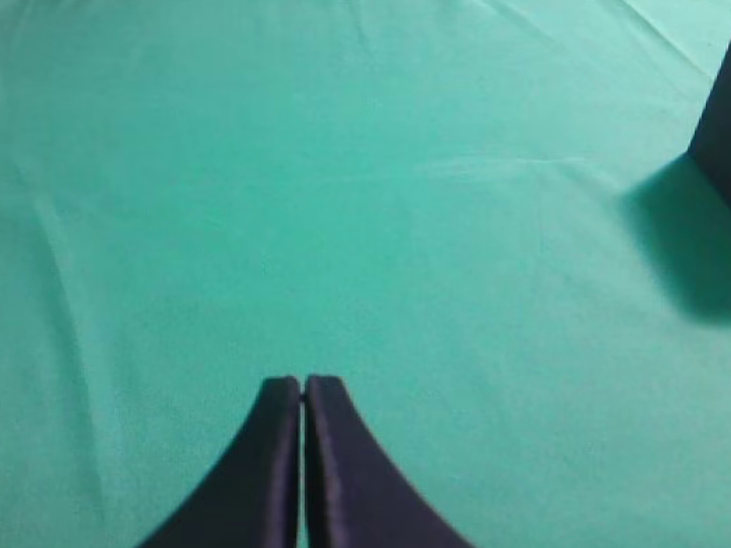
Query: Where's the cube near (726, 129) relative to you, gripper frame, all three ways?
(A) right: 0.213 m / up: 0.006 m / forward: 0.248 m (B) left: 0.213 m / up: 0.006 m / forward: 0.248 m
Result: A
